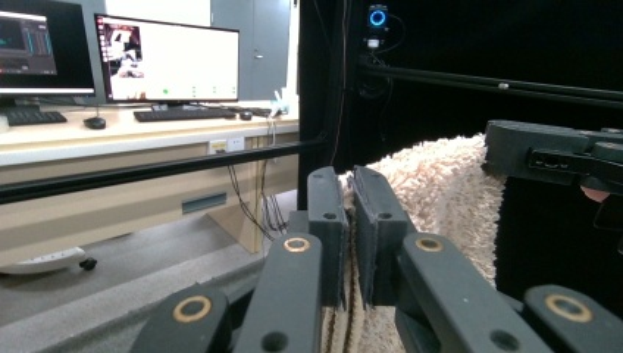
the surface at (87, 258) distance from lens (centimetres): 151.6
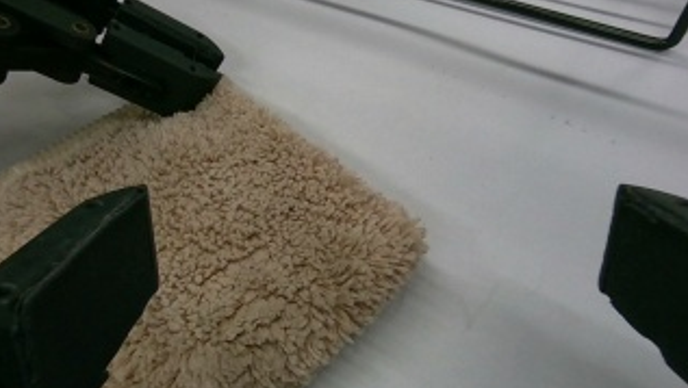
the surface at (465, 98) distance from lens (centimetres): 16.8
